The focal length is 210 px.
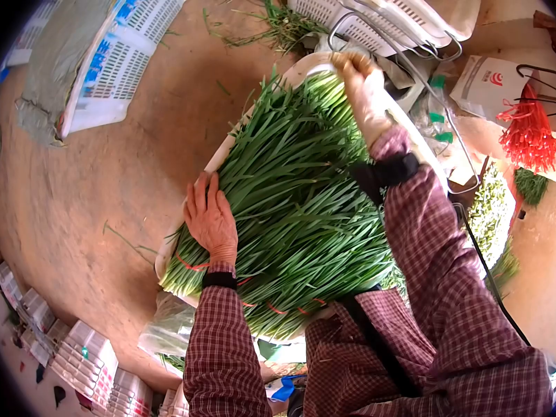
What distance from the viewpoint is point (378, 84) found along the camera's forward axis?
23.6cm

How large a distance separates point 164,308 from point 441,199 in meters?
0.988

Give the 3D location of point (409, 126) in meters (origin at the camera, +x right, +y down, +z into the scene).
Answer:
(0.273, -0.176, 0.362)

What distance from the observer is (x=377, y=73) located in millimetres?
227

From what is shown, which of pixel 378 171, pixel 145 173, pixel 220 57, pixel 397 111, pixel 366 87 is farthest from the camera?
pixel 145 173

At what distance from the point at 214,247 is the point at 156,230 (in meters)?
0.608

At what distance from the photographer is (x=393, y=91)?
0.548 m

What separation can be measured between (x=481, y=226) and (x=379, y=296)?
0.372 m

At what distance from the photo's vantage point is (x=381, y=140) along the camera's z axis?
0.767ft

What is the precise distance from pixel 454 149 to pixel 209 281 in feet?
3.067

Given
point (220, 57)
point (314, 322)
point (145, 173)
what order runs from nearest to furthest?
1. point (314, 322)
2. point (220, 57)
3. point (145, 173)

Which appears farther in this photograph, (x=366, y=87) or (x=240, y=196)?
(x=240, y=196)

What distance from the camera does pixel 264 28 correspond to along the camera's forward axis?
0.552m

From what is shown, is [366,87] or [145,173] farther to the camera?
[145,173]

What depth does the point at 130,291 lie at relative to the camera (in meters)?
0.966

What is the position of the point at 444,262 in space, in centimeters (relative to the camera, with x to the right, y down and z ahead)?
(20.5, 6.8, 19.7)

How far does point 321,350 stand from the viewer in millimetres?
416

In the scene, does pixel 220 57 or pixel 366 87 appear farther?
pixel 220 57

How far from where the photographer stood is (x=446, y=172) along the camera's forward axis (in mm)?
791

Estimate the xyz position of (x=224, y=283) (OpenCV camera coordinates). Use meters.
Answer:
(-0.094, 0.128, 0.344)

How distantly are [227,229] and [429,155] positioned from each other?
1.490 feet

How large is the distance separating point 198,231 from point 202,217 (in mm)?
33

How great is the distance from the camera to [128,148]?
0.694 meters
